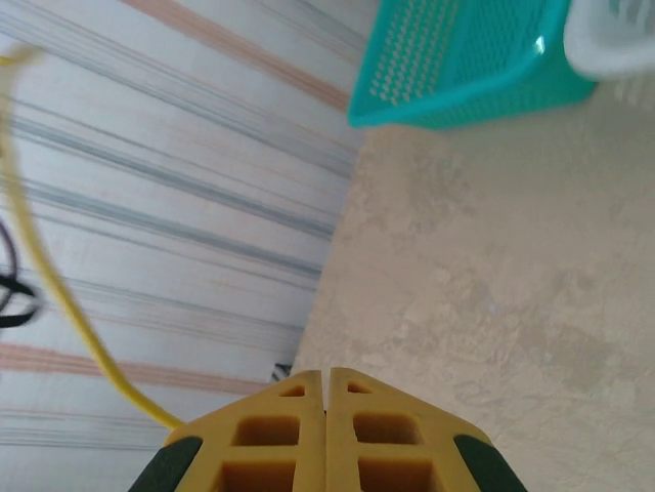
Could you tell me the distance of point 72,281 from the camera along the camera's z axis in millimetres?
564

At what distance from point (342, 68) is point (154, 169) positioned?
0.360 meters

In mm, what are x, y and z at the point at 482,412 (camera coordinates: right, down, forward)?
(132, 141, 336)

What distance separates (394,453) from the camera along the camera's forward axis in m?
0.060

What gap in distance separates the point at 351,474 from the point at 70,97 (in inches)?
24.99

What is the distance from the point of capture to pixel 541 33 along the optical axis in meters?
0.254

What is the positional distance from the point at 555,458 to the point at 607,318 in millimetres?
104

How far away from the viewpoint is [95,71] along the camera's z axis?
545 millimetres

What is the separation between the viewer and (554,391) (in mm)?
291

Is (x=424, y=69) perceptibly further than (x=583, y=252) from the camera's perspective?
Yes

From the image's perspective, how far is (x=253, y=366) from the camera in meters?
0.696

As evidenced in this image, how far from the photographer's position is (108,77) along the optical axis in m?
0.553

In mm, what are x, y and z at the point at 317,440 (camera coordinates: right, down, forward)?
(-1, 31, 63)

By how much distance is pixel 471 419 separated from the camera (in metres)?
0.344

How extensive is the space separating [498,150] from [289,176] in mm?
368

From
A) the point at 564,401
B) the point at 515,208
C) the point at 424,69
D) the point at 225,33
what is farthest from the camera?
the point at 225,33

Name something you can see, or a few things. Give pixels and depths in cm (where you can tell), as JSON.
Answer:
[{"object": "thin yellow cable", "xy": [59, 291]}, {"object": "teal basket", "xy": [461, 62], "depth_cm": 48.0}]

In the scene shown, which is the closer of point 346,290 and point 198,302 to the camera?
point 346,290
